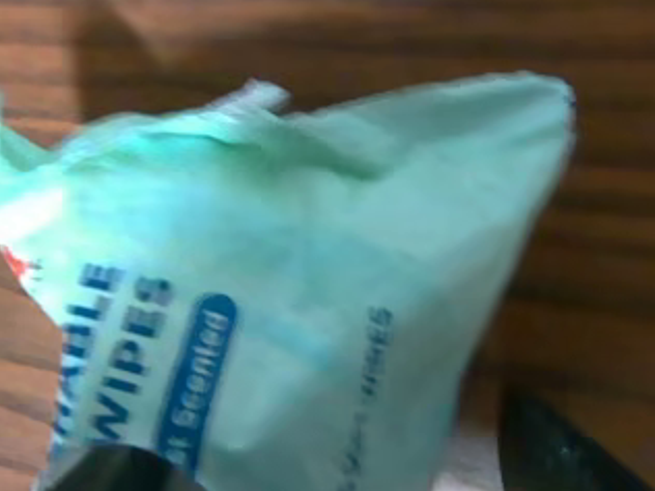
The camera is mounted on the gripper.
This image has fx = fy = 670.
Query: Estimate how far from the lens pixel (597, 17) is. A rough figure will do. Tell me briefly.
Result: Relative to the camera, pixel (597, 17) sits at a depth of 3 inches.
Query: which is nearer, pixel (264, 465) or pixel (394, 88)
Tell me briefly.
Result: Of pixel (394, 88) and pixel (264, 465), the one nearer the lens is pixel (264, 465).
Query: what is distance of the pale green wipes packet at (285, 297) to the camera
A rough figure will do. Tell me briefly.
Result: From the lens, the pale green wipes packet at (285, 297) is about 3 inches away.
Query: So how far away from us is pixel (641, 487) in this picture? A rough figure will do. Tell me briefly.
Result: Measured from the camera, pixel (641, 487) is 3 inches away.
Query: is pixel (622, 143) closer than 2 inches to the camera
Write 1 for yes and 0 for no.
Result: 0
Query: Looking at this photo, what's the depth of pixel (152, 485)? A rough figure will do. Tell me briefly.
Result: Pixel (152, 485) has a depth from the camera of 3 inches.
Query: If you stretched a string from pixel (152, 485) straight to the pale green wipes packet at (285, 297), how long would it be? A rough figure will do. Tell me briefly.
Result: The 3D distance between pixel (152, 485) and the pale green wipes packet at (285, 297) comes to 1 inch.
